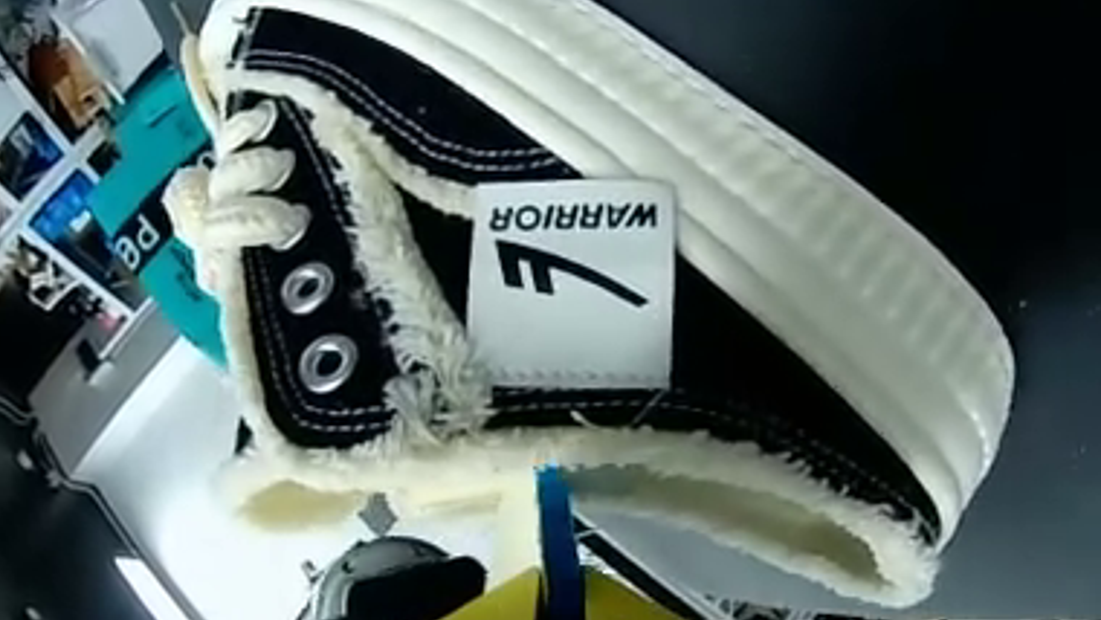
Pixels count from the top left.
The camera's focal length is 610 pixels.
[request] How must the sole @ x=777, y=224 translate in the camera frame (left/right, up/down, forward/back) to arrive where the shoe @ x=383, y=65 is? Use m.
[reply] 0.069 m to the left, then 0.038 m up, then 0.024 m forward.
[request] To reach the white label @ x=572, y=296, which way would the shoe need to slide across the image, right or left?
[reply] Right.
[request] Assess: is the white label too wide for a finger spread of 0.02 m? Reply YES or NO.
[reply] YES.
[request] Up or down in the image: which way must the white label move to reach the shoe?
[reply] Up.
